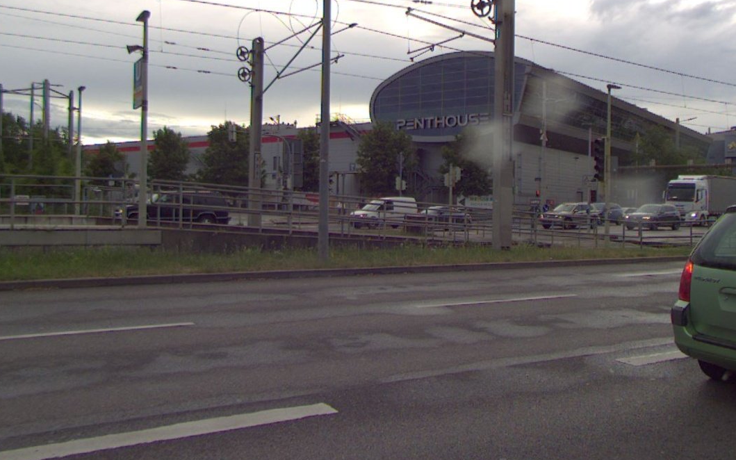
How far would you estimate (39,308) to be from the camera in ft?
25.9

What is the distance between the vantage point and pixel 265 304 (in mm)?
8629

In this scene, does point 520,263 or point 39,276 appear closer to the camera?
point 39,276

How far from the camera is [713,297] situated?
5010 millimetres

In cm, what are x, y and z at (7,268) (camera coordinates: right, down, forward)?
(-524, 53, 996)

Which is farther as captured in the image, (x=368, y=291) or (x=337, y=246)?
(x=337, y=246)

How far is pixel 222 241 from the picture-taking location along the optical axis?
13888 millimetres

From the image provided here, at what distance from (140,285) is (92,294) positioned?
97 cm

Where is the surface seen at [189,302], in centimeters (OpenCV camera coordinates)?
(-223, 87, 857)

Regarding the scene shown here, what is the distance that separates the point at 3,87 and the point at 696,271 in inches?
1863

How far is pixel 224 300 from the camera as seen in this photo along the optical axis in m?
8.80

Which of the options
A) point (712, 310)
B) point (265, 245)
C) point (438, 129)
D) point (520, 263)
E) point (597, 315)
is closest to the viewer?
point (712, 310)

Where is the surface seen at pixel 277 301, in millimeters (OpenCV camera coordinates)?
(-1138, 868, 8660)

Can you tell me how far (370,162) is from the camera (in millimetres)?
70391

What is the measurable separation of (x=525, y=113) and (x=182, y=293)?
2747 inches

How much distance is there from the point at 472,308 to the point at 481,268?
4.53 metres

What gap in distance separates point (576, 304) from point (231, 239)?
286 inches

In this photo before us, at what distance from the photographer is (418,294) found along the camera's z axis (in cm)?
962

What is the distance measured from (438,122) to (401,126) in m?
8.31

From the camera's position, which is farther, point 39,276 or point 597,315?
point 39,276

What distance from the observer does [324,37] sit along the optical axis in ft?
42.8

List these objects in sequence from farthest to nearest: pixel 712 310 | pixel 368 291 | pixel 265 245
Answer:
pixel 265 245, pixel 368 291, pixel 712 310

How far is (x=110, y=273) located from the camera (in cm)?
1042
